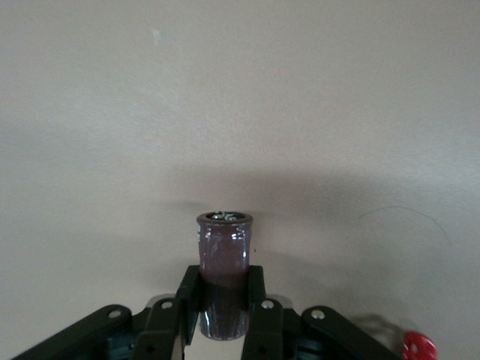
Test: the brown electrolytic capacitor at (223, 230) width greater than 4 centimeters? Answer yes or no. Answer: no
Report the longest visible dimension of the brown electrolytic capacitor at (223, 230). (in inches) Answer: close to 2.6 inches
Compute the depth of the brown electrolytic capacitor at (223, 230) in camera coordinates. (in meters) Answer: About 0.141 meters from the camera.
